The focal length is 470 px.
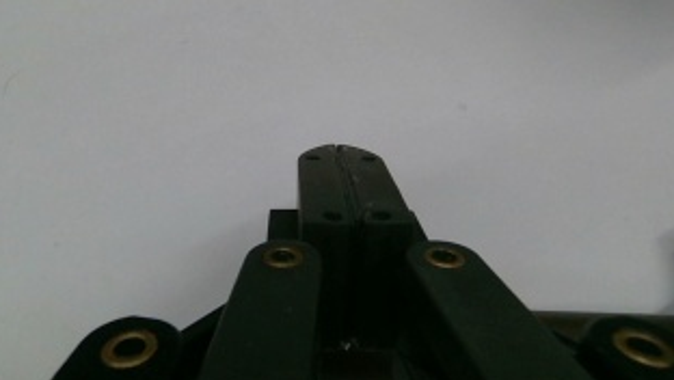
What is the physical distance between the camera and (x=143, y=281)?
129 mm

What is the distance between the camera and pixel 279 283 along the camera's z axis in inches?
2.60

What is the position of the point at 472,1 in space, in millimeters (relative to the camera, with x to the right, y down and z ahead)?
(56, -78, 197)

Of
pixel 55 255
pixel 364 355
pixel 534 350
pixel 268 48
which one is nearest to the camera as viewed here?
pixel 534 350

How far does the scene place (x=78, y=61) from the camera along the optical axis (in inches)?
7.04

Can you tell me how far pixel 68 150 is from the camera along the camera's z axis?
6.07 inches

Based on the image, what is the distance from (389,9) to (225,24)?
0.068 m

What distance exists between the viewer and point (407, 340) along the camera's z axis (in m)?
0.080

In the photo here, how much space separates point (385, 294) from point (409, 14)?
143 millimetres

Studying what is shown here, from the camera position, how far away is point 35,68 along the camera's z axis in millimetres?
177

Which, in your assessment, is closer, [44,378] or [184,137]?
[44,378]

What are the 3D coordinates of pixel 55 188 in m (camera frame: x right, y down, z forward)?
(-0.092, 0.000, 0.146)

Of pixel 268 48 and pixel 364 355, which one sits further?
pixel 268 48

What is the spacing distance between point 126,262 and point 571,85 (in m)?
0.160

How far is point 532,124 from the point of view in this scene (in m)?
0.161

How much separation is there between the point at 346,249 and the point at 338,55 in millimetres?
116

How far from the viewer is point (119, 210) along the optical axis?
5.57 inches

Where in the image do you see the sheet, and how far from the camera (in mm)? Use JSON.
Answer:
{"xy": [163, 98], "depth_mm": 168}
